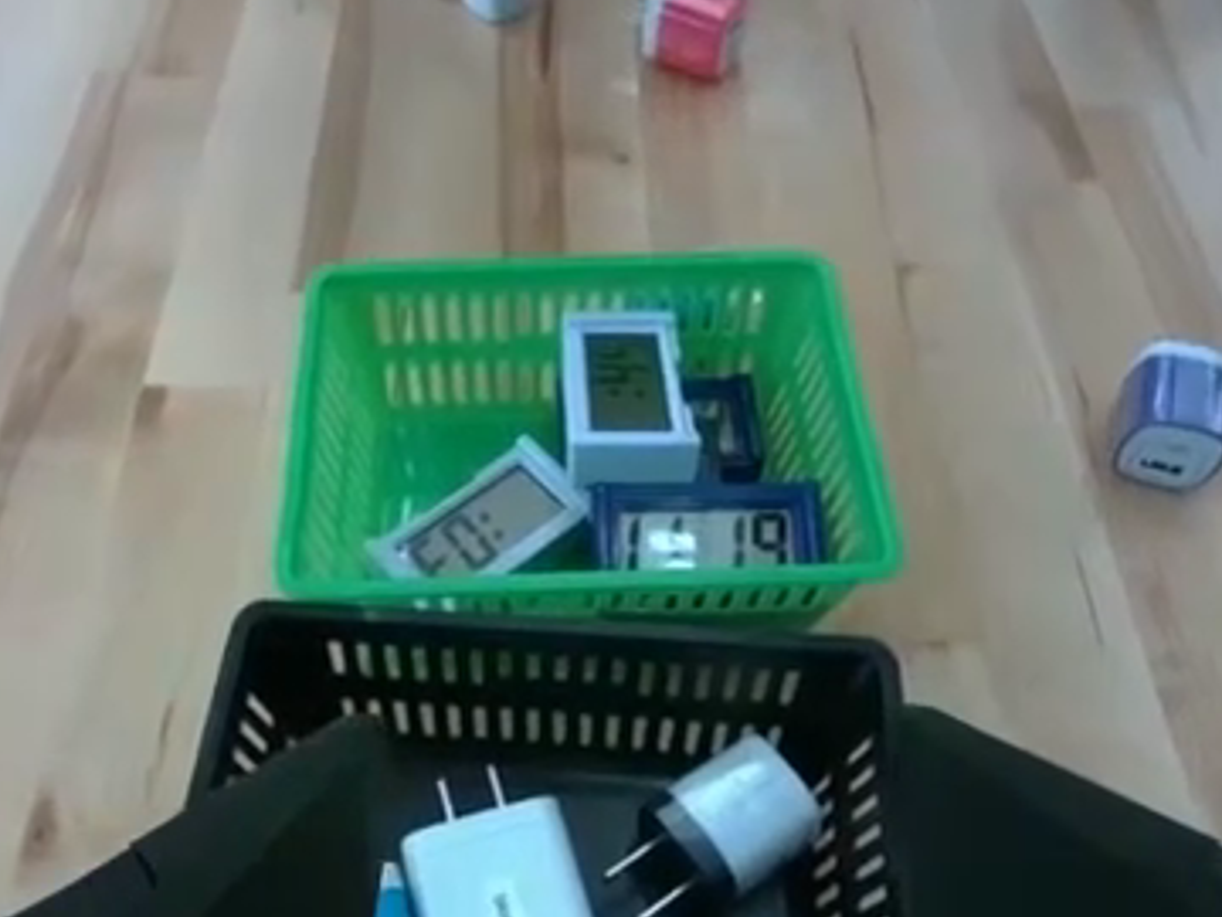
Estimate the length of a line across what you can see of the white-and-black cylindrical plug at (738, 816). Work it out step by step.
Physical size ~ 4.5 cm
Edges: (650, 885), (795, 773)
Apparent size = sqrt((795 - 650)**2 + (885 - 773)**2) = 183 px
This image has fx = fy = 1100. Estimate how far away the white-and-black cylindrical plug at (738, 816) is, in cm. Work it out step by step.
Distance from the camera = focal length * physical size / apparent size = 1100 * 4.5 / 183 = 27.0 cm
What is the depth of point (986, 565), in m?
0.328
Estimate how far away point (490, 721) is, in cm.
28.4
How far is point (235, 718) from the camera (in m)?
0.249
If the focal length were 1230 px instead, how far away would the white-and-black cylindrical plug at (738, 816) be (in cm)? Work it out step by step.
Distance from the camera = focal length * physical size / apparent size = 1230 * 4.5 / 183 = 30.2 cm
